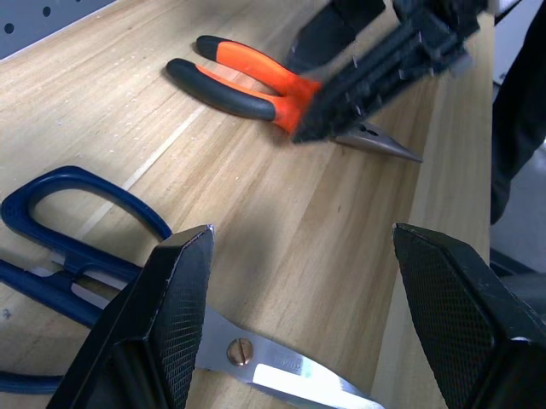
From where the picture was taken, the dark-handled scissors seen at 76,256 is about 13.2 centimetres away.
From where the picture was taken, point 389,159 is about 21.7 centimetres away.
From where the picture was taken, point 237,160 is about 18.4 centimetres away.
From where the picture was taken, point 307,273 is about 16.1 centimetres away.
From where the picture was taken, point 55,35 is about 19.4 centimetres away.
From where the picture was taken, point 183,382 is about 7.4 centimetres away.
